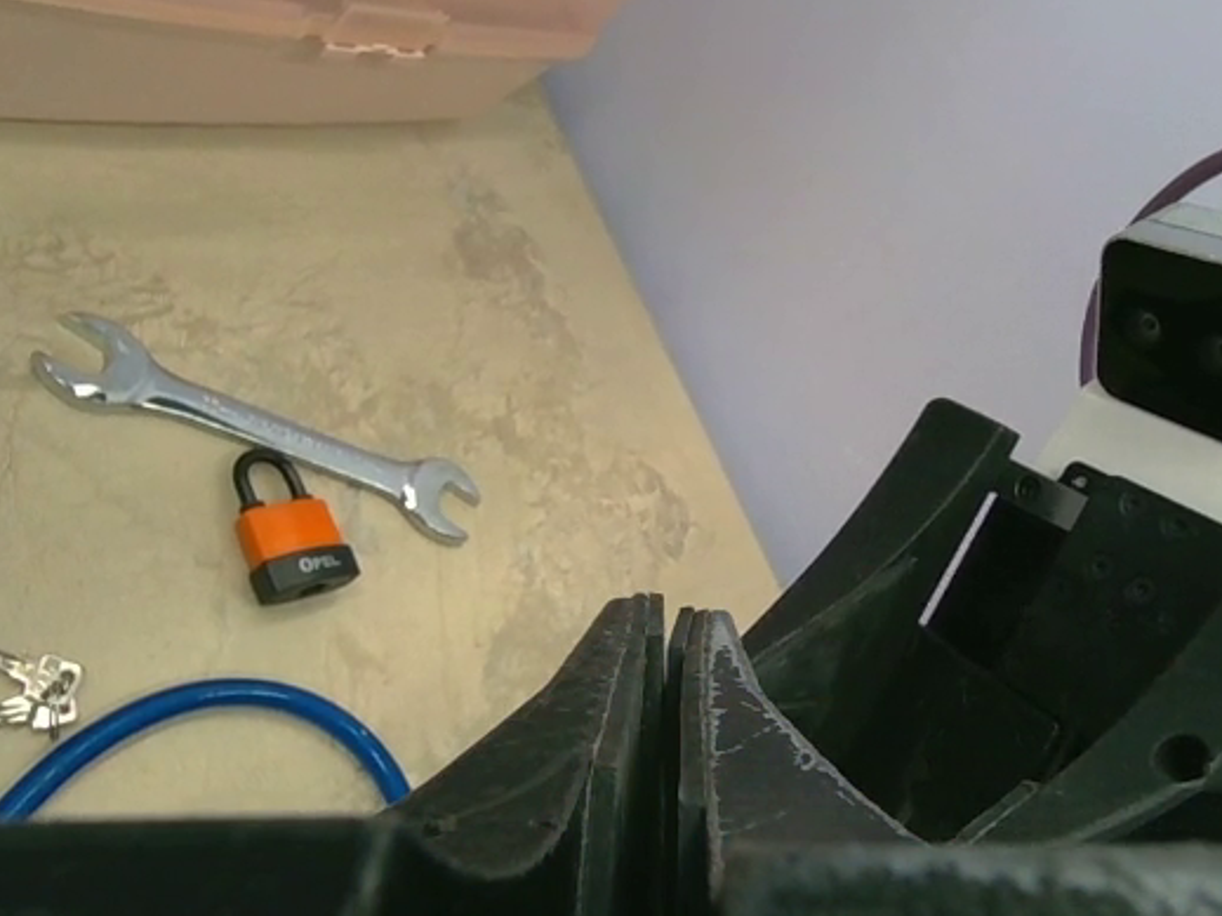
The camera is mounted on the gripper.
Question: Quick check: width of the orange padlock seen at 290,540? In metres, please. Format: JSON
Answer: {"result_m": 0.039}

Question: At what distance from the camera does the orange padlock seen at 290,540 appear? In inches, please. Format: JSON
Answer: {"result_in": 17.7}

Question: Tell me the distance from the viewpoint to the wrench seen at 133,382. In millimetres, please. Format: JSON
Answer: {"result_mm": 437}

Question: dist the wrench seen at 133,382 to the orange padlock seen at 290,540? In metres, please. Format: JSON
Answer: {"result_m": 0.095}

